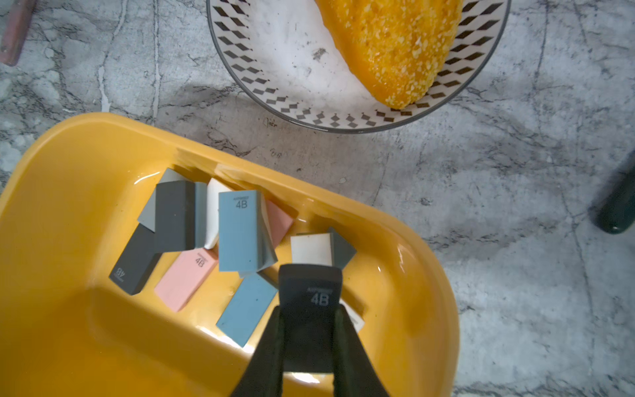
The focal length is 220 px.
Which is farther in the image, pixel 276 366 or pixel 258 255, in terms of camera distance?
pixel 258 255

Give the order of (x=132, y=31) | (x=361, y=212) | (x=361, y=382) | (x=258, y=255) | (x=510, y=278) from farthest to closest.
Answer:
(x=132, y=31), (x=510, y=278), (x=258, y=255), (x=361, y=212), (x=361, y=382)

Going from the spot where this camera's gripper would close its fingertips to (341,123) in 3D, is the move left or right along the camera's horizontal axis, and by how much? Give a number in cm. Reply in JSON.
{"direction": "right", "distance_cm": 2.1}

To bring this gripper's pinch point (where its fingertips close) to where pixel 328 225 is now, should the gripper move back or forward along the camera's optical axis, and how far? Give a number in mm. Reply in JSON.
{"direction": "forward", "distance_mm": 67}

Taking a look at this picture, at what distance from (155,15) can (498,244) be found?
35.1 centimetres

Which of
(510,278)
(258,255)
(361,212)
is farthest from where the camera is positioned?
(510,278)

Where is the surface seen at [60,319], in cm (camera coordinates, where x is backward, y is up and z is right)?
(-16.0, -8.6, -18.0)

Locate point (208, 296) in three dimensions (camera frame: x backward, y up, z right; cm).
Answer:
(-16.9, -7.4, -7.7)

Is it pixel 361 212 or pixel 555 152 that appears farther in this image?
pixel 555 152

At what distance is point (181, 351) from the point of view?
166mm

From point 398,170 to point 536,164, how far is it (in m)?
0.101

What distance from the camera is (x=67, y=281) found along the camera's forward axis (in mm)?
165

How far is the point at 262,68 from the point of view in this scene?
175mm

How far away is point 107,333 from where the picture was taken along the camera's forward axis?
171 mm

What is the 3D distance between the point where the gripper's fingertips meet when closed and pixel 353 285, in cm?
7.4

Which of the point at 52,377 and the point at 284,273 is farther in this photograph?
the point at 52,377

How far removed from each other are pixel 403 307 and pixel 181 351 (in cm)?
16.3

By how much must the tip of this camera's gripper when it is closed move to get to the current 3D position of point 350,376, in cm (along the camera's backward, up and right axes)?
(3.4, 0.4, 1.0)

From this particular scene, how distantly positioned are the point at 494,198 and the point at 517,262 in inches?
1.76

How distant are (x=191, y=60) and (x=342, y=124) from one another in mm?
160

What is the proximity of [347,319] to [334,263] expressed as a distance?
0.227 ft

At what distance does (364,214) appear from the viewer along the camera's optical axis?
0.347 ft

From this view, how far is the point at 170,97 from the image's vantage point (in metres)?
0.201

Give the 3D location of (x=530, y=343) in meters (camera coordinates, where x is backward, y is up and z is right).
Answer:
(-0.151, -0.095, 0.150)

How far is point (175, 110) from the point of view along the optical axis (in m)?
0.199

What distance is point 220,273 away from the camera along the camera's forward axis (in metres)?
0.171

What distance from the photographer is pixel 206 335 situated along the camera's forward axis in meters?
0.166
